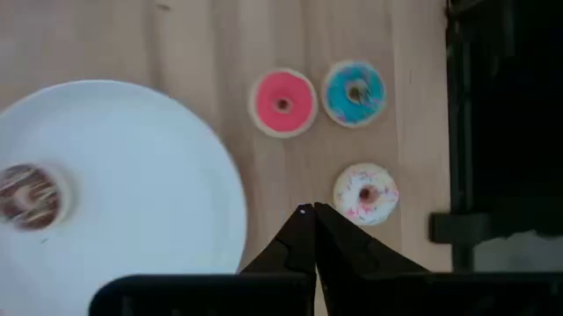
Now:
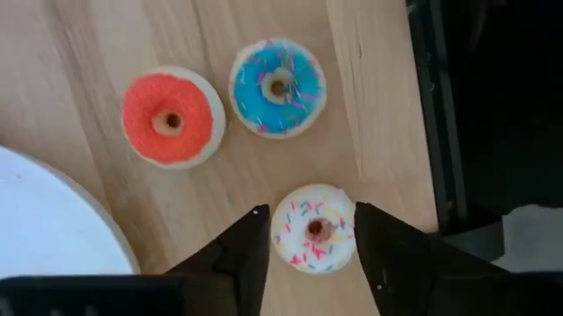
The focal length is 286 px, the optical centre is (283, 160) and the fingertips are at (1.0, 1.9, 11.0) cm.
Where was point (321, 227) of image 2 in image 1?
[369, 193]
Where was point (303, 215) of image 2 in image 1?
[361, 180]
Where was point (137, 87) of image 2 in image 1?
[269, 79]
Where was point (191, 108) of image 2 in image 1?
[300, 98]
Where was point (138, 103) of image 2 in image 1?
[267, 89]
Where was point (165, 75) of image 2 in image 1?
[287, 74]
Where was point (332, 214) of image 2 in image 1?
[380, 183]
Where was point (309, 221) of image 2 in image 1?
[362, 187]
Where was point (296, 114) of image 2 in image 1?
[366, 112]
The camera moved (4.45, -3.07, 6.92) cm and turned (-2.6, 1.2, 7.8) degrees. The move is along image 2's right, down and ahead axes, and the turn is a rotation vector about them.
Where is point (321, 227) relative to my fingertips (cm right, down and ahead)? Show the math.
Match in image 1: (369, 193)
Lens distortion: small
With the camera's turn undone = (369, 193) rotated by (2.6, -1.2, -7.8) degrees = (365, 168)
Parallax in y = 168 − 227 = -59 px
Pixels from centre = 168 − 160 = 8 px
Depth = (focal length × move down − pixels from centre × move ahead) ÷ parallax = (286 × (-3.07) − 8 × 6.92) ÷ (-59) = (-878.02 − 55.36) ÷ (-59) = -933.38 ÷ (-59) = 15.8 cm
Right of the camera = (x − centre x) × depth ÷ focal length = (321 − 283) × 15.8 ÷ 286 = 2.1 cm
Down from the camera = (y − centre y) × depth ÷ focal length = (227 − 160) × 15.8 ÷ 286 = 3.7 cm
Offset = (right, down, depth) − fingertips = (2.1, 3.7, 15.8) − (1.0, 1.9, 11.0) = (1.1, 1.8, 4.8) cm
Between the fingers? no
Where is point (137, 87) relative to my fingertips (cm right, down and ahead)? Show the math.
Match in image 1: (269, 79)
Lens distortion: small
With the camera's turn undone = (269, 79) rotated by (2.6, -1.2, -7.8) degrees = (251, 68)
Parallax in x = 251 − 137 = 114 px
Pixels from centre = 251 − 283 = -32 px
Depth = (focal length × move right − pixels from centre × move ahead) ÷ parallax = (286 × 4.45 − (-32) × 6.92) ÷ 114 = (1272.7 − (-221.44)) ÷ 114 = 1494.14 ÷ 114 = 13.1 cm
Right of the camera = (x − centre x) × depth ÷ focal length = (137 − 283) × 13.1 ÷ 286 = -6.7 cm
Down from the camera = (y − centre y) × depth ÷ focal length = (87 − 160) × 13.1 ÷ 286 = -3.3 cm
Offset = (right, down, depth) − fingertips = (-6.7, -3.3, 13.1) − (1.0, 1.9, 11.0) = (-7.7, -5.2, 2.1) cm
Between the fingers? no
